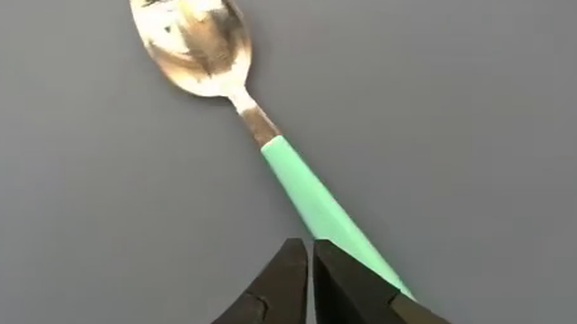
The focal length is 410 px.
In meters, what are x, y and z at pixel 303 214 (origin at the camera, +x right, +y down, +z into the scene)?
(0.006, 0.020, 0.158)

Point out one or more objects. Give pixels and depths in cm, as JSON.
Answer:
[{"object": "teal handle", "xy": [316, 200], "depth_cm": 15.7}]

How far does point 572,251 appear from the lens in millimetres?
152

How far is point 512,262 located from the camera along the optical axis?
15.4 cm

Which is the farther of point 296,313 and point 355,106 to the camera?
point 355,106

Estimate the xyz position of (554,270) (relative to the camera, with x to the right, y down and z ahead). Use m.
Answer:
(0.098, 0.040, 0.152)

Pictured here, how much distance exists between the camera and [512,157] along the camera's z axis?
0.156 m

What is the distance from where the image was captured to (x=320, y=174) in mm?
166

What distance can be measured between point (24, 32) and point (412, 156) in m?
0.181

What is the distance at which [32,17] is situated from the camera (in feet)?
0.613

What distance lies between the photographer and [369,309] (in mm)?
67

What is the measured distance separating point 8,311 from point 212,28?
160mm

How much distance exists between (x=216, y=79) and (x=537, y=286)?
0.146 m

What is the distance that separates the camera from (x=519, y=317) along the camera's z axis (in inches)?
6.00

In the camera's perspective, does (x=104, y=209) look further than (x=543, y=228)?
Yes

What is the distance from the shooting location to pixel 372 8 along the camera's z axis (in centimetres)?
16.7

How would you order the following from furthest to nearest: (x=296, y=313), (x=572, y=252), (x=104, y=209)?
(x=104, y=209)
(x=572, y=252)
(x=296, y=313)
